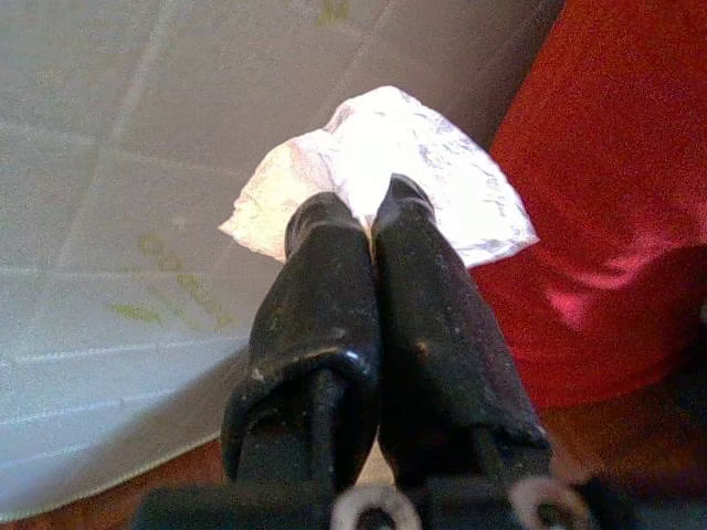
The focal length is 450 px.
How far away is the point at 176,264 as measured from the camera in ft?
0.957

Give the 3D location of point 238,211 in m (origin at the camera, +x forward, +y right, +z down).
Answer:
(0.114, -0.029, -0.013)

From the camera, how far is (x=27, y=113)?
0.176 metres

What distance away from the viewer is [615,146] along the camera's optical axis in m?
0.209

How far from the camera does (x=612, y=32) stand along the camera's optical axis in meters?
0.179

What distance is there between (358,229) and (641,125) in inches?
7.33

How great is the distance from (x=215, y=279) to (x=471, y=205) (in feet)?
0.818

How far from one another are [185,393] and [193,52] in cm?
37.0

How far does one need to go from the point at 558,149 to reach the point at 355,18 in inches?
4.88

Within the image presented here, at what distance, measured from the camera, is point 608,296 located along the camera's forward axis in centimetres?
32.0

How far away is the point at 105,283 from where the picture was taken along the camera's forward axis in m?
0.275

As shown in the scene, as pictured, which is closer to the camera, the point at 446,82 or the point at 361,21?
the point at 361,21

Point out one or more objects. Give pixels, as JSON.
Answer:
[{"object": "crumpled white tissue", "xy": [381, 170]}]

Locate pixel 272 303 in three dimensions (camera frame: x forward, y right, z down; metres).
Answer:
(0.063, -0.011, 0.006)

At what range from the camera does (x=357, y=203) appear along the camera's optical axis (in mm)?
84

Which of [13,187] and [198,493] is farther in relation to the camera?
[13,187]

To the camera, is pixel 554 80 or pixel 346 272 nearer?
pixel 346 272

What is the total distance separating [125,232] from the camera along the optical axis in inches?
9.85
